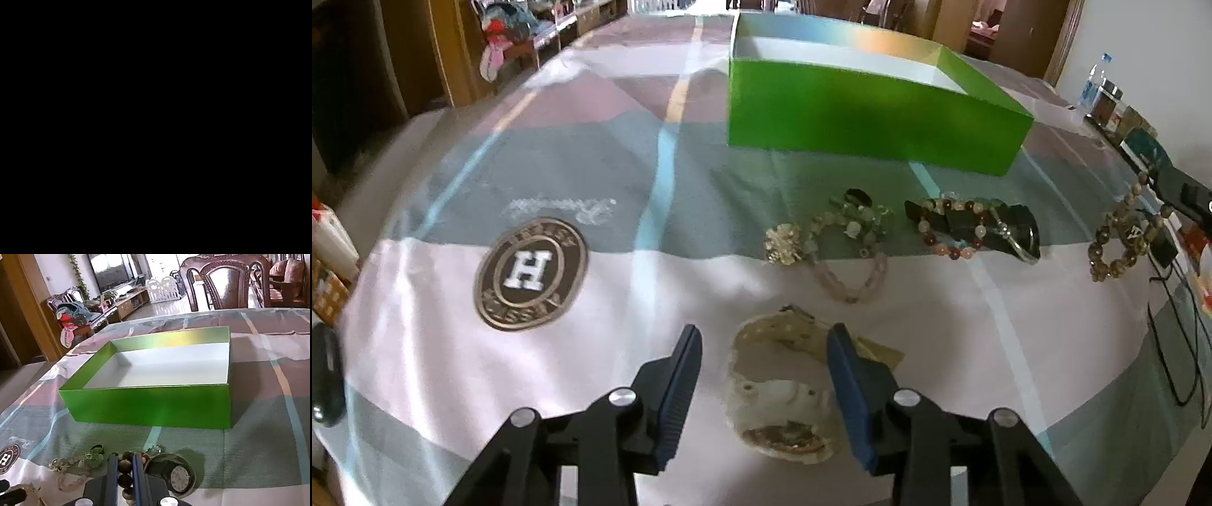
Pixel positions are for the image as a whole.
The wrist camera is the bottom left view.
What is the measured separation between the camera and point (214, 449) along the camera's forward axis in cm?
26.3

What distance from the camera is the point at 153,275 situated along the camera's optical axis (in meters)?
5.61

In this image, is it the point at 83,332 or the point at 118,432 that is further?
the point at 83,332

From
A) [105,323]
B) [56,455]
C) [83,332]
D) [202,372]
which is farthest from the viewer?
[105,323]

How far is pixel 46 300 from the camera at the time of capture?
2955mm

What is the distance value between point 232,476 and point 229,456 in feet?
0.10

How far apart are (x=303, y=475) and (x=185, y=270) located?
1.05 metres

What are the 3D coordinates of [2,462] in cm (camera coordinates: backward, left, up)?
(-32.9, 28.9, -15.2)

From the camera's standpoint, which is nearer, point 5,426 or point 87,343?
point 5,426

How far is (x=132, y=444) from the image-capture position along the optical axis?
12.03 inches

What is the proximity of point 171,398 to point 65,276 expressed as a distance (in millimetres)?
3950

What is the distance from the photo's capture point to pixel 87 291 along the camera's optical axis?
12.490 feet

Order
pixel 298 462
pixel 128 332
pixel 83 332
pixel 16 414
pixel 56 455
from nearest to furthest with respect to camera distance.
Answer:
pixel 298 462 < pixel 56 455 < pixel 16 414 < pixel 128 332 < pixel 83 332

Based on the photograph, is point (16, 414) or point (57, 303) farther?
point (57, 303)

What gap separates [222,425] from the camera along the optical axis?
0.928 feet

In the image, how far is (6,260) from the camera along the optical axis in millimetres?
2425

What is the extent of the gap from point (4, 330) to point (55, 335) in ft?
4.38

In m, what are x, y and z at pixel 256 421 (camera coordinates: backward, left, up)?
(-0.283, -0.145, -0.054)

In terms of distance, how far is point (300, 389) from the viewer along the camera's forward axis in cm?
31.0

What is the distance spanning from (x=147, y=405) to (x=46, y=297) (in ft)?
11.11

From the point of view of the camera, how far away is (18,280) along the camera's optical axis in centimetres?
260.4

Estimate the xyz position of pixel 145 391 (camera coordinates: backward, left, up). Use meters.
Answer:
(-0.290, 0.013, -0.014)

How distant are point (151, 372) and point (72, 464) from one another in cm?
25.6
